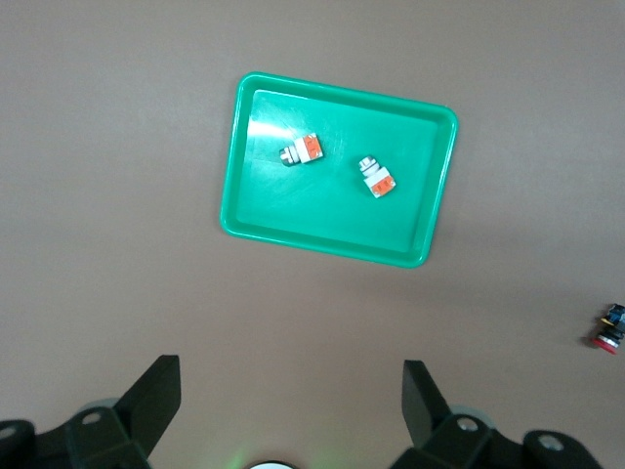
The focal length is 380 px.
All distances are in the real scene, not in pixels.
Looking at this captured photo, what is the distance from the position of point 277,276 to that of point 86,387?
1.369 ft

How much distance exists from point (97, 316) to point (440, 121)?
2.178 ft

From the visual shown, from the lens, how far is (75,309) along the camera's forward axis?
661 millimetres

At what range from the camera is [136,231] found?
2.075 feet

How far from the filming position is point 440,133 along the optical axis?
585 millimetres

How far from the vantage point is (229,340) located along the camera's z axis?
26.20 inches

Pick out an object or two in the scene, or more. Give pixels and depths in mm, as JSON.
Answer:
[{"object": "green tray", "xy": [322, 245], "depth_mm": 611}]

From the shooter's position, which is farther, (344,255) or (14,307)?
(14,307)

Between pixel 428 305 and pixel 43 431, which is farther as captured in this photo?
pixel 43 431

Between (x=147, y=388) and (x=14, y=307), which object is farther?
(x=14, y=307)

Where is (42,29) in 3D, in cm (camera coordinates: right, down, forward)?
(-41.8, -32.0, 57.6)

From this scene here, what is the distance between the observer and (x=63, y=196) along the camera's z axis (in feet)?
2.047

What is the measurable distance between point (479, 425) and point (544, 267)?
2.047 feet

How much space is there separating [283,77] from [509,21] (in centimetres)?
34.7

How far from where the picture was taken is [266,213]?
2.047ft

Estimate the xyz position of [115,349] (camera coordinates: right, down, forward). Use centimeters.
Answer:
(-35.9, 19.8, 67.4)

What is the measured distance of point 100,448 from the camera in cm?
8.9

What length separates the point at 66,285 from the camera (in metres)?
0.653
